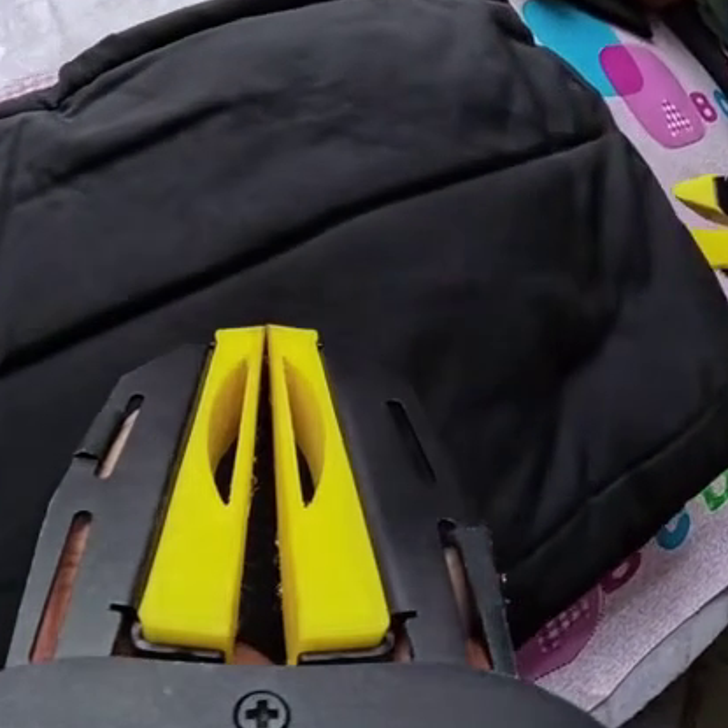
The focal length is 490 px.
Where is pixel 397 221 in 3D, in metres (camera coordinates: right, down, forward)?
(0.015, -0.057, 0.196)

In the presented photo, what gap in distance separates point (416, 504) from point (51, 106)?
0.839 ft

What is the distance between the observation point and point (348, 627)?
0.212 feet

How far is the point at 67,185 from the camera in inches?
7.00

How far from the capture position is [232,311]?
6.92 inches

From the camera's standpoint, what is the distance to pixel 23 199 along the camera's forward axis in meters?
0.173

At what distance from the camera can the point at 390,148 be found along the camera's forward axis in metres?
0.202

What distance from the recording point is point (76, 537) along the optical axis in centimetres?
6.7

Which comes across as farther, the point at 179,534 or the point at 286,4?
the point at 286,4

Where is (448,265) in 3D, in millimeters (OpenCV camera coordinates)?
(35, -39, 198)

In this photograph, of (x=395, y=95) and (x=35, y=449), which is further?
(x=395, y=95)

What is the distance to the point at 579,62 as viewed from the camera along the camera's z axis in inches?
14.67

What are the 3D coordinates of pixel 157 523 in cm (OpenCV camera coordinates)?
(-3.2, 2.6, 7.1)

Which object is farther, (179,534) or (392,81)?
(392,81)

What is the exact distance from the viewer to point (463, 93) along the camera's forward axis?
0.221 metres

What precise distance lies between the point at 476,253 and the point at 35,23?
347 millimetres

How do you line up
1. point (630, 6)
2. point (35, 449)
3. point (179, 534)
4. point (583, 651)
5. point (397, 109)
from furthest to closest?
1. point (630, 6)
2. point (583, 651)
3. point (397, 109)
4. point (35, 449)
5. point (179, 534)

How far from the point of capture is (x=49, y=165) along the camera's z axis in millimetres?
179

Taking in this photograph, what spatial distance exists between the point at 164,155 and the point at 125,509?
169 mm

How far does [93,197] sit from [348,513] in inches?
6.91

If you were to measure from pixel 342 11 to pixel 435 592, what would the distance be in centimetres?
27.8

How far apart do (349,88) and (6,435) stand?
21.2 cm

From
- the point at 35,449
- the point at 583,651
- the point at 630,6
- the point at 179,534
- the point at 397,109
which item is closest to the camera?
the point at 179,534
